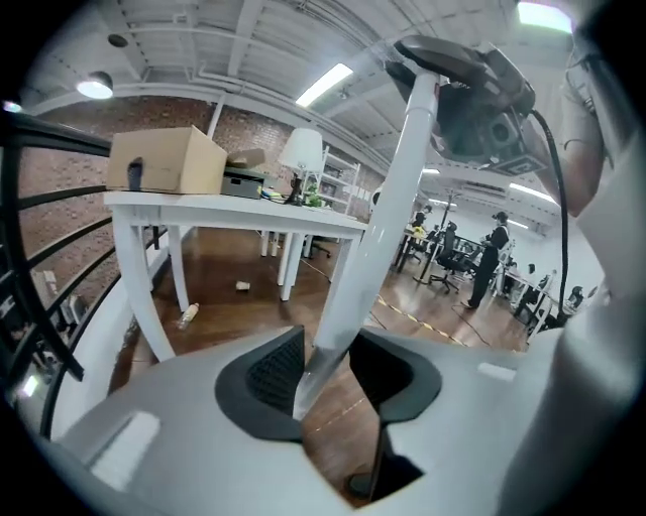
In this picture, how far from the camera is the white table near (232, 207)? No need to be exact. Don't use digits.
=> thirty centimetres
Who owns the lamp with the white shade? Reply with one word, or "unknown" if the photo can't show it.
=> Unknown
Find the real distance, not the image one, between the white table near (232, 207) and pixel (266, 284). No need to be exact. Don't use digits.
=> one hundred fourteen centimetres
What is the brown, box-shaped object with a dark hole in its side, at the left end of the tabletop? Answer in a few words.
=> A cardboard box
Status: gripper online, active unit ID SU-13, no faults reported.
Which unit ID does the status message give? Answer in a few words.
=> SU-13
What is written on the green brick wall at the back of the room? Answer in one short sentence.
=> The brick wall is reddish-brown, not green.
